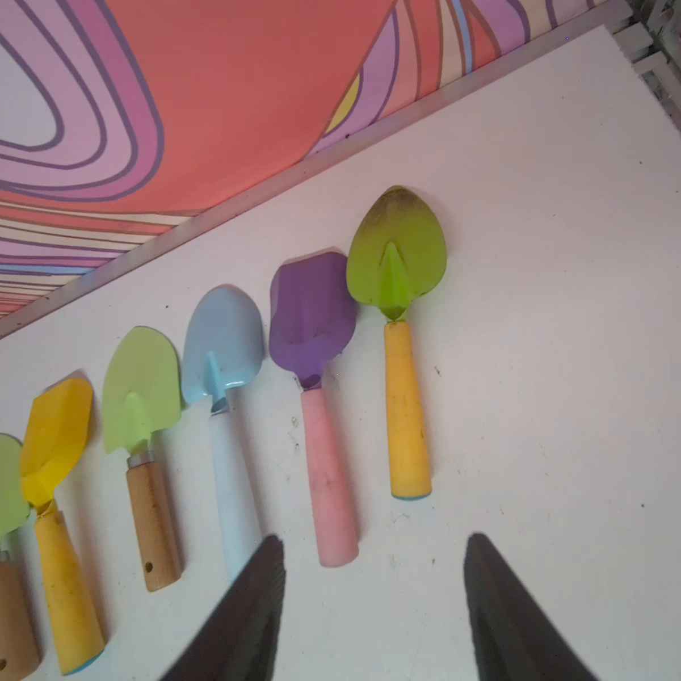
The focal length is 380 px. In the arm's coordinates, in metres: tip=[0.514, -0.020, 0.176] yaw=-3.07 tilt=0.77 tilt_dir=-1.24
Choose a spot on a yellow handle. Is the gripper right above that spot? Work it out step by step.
Yellow handle: pixel (411, 478)
Where the gripper would land: (432, 496)
Error right in the picture ~ -0.010 m
Error up in the picture ~ 0.011 m
Picture right, in the arm's axes = (cos(yaw), sin(yaw)) = (cos(-3.07), sin(-3.07)) = (-0.997, -0.072)
Picture up, in the arm's axes = (-sin(yaw), cos(yaw)) = (0.072, -0.997)
Move = error right * picture right + error up * picture up = -0.010 * (-0.997, -0.072) + 0.011 * (0.072, -0.997) = (0.011, -0.010) m
Goal = tip + move = (0.514, -0.020) + (0.011, -0.010) = (0.525, -0.030) m
Length of the move = sqrt(0.011**2 + (-0.010)**2) = 0.015 m
Lined up (within 0.02 m)? 0.015 < 0.02, so yes
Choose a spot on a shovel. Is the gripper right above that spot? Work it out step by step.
Shovel: pixel (312, 318)
Where the gripper would land: (432, 496)
Error right in the picture ~ -0.077 m
Error up in the picture ~ 0.109 m
Picture right, in the arm's axes = (cos(yaw), sin(yaw)) = (cos(-3.07), sin(-3.07)) = (-0.997, -0.072)
Picture up, in the arm's axes = (-sin(yaw), cos(yaw)) = (0.072, -0.997)
Move = error right * picture right + error up * picture up = -0.077 * (-0.997, -0.072) + 0.109 * (0.072, -0.997) = (0.085, -0.103) m
Goal = tip + move = (0.514, -0.020) + (0.085, -0.103) = (0.599, -0.123) m
Length of the move = sqrt(0.085**2 + (-0.103)**2) = 0.134 m
Lined up (within 0.02 m)? 0.134 >= 0.02, so no
